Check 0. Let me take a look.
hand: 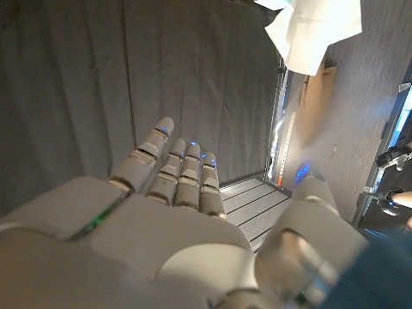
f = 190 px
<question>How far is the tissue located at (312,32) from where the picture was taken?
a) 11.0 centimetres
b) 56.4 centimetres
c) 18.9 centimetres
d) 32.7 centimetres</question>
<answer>a) 11.0 centimetres</answer>
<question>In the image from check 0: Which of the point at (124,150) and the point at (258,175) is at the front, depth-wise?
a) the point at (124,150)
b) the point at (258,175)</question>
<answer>a) the point at (124,150)</answer>
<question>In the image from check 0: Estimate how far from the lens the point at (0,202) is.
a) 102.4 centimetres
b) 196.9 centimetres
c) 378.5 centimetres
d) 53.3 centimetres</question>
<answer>d) 53.3 centimetres</answer>
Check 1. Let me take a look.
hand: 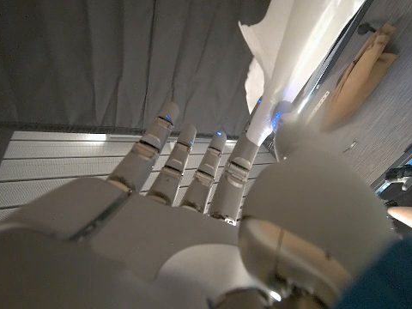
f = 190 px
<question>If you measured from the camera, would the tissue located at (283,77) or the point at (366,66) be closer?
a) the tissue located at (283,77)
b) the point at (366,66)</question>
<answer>a) the tissue located at (283,77)</answer>
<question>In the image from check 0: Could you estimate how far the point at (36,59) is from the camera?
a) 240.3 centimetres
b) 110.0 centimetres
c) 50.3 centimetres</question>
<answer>c) 50.3 centimetres</answer>
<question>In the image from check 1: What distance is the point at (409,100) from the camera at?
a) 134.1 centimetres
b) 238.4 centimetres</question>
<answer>a) 134.1 centimetres</answer>
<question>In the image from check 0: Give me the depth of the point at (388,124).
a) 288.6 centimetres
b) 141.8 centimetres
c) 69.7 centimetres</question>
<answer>b) 141.8 centimetres</answer>
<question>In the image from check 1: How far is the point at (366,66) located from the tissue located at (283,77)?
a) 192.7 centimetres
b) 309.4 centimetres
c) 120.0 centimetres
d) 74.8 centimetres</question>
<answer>a) 192.7 centimetres</answer>
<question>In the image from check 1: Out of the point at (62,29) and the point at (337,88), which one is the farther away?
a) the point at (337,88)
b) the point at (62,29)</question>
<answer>a) the point at (337,88)</answer>
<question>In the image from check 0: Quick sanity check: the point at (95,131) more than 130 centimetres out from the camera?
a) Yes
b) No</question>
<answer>b) No</answer>
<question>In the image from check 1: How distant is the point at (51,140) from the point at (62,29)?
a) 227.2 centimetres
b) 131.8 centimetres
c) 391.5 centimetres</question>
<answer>b) 131.8 centimetres</answer>
